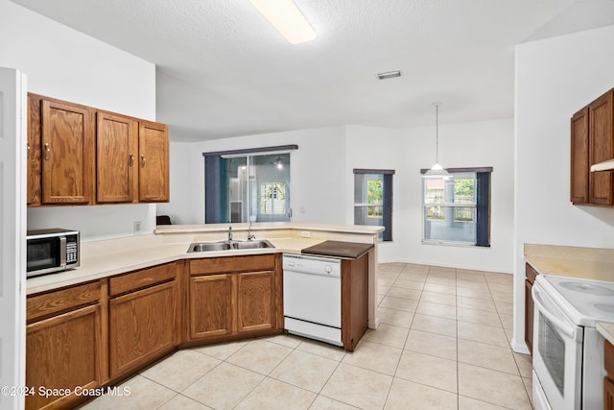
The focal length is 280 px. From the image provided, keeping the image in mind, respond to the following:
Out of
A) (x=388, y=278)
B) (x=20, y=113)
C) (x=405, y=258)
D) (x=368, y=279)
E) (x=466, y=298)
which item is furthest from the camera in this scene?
(x=405, y=258)

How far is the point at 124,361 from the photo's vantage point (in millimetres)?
2059

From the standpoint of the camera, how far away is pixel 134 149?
2430 mm

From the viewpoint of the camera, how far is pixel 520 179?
8.16 feet

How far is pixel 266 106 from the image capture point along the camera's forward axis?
4246mm

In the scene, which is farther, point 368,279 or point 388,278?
point 388,278

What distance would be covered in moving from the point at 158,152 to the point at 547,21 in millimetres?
3384

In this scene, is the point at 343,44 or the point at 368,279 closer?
the point at 343,44

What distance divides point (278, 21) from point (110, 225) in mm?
2212

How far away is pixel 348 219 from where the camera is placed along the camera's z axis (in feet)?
17.7

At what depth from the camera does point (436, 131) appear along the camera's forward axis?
537 cm

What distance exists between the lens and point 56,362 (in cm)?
169

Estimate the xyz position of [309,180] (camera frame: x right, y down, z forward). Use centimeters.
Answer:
(5, -49, 573)

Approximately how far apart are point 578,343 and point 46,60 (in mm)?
3677

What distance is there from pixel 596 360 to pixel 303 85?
3356 millimetres

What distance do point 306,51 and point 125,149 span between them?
181cm

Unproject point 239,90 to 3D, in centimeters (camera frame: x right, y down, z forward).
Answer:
(-87, -147, 361)

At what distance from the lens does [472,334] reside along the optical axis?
2.82m

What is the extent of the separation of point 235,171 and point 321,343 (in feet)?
16.0

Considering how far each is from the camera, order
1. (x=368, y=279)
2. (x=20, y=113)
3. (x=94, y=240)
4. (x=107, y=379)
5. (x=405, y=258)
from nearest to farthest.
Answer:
(x=20, y=113) < (x=107, y=379) < (x=94, y=240) < (x=368, y=279) < (x=405, y=258)

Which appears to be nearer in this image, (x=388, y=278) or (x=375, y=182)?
(x=388, y=278)

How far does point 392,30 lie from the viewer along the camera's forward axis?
2252 millimetres

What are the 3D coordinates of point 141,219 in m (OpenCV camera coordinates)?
(-1.64, 0.14, 2.79)
